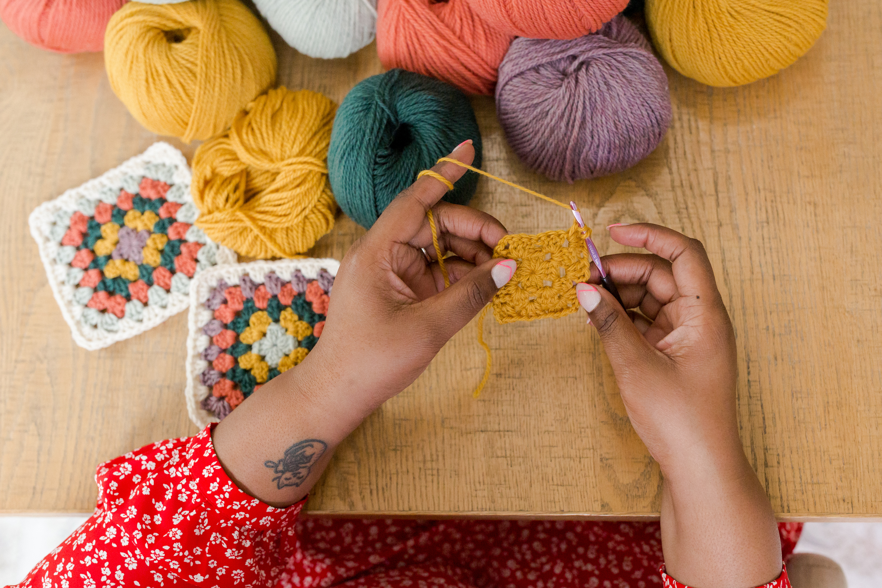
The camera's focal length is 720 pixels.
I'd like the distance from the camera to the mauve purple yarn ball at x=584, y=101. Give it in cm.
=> 41.4 cm.
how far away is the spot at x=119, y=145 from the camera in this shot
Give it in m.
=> 0.504 m.
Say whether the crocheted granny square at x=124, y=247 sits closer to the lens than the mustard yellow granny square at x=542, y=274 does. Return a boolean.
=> False
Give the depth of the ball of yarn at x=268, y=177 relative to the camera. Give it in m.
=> 0.462 m.
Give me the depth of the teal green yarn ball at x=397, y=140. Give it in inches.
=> 17.2 in.
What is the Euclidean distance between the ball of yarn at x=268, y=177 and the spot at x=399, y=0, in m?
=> 0.135 m.
